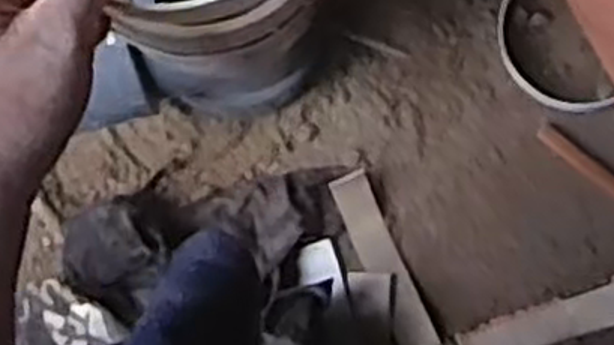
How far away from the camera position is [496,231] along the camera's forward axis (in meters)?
0.782

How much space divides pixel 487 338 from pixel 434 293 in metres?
0.050

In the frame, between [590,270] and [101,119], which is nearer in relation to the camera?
[101,119]

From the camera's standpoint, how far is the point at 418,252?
2.575ft

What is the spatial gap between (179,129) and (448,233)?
0.208 m

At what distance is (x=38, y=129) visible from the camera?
396 millimetres

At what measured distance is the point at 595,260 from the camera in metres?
0.777

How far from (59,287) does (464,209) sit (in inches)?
11.35

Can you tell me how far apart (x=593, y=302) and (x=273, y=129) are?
262mm

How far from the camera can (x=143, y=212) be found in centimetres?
73.5

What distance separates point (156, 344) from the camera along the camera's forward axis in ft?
1.252

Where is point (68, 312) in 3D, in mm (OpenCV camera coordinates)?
(-152, 90, 703)

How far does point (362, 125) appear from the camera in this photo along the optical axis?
78.9 centimetres

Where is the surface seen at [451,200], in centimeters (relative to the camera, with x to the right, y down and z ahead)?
(10.5, 2.0, 78.7)

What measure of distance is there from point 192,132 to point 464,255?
21.5 centimetres

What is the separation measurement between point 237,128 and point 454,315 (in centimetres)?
20.7

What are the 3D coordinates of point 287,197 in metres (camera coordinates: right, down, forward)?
(-0.013, 0.018, 0.774)

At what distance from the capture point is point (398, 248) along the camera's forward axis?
30.89 inches

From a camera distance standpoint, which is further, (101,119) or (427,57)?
(427,57)

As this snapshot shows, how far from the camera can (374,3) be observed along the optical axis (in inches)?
31.50
